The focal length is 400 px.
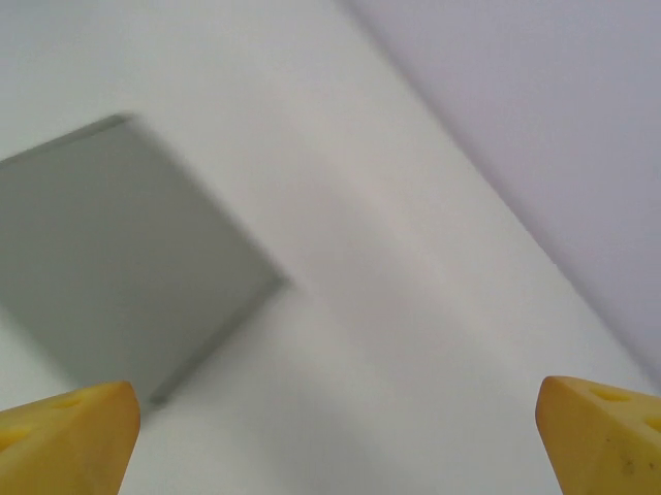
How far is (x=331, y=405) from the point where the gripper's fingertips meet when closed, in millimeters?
206

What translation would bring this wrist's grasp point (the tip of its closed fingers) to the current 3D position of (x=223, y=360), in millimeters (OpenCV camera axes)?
(-71, 38, 165)

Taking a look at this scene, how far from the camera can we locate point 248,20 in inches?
15.87

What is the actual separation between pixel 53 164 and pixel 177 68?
134 millimetres

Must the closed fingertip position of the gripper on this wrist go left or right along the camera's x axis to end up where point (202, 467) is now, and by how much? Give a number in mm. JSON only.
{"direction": "left", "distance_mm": 75}

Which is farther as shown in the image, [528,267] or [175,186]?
[528,267]

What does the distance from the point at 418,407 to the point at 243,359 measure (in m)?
0.150

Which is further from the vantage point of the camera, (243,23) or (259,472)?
(243,23)

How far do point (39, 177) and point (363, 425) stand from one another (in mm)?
269

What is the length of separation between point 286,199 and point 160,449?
19.9 centimetres

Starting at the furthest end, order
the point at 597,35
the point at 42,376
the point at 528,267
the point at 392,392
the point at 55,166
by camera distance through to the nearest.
the point at 528,267 > the point at 597,35 > the point at 392,392 > the point at 55,166 > the point at 42,376

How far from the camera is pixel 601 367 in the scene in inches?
18.64

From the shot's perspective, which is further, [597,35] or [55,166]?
[597,35]

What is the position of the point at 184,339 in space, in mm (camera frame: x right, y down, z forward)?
(-93, 58, 252)

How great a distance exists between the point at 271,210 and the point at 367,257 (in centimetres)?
9.5

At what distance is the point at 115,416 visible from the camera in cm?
8.6

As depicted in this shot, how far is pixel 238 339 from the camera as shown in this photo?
270mm

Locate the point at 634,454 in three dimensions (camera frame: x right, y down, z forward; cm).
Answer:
(5.0, 3.4, 6.6)

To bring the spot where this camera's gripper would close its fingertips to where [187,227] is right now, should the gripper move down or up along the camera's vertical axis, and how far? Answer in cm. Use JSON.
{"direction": "up", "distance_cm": 4.9}

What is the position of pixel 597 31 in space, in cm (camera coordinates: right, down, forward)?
(24.6, -20.0, 37.1)

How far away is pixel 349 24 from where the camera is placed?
0.497 m

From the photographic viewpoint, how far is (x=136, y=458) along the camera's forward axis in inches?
8.47

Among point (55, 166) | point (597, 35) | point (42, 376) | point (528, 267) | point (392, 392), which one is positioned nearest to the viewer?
point (42, 376)

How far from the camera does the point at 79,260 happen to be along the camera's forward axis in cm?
23.9

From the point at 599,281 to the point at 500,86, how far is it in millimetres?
257

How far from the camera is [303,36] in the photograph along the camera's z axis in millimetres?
438

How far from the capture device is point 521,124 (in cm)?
44.7
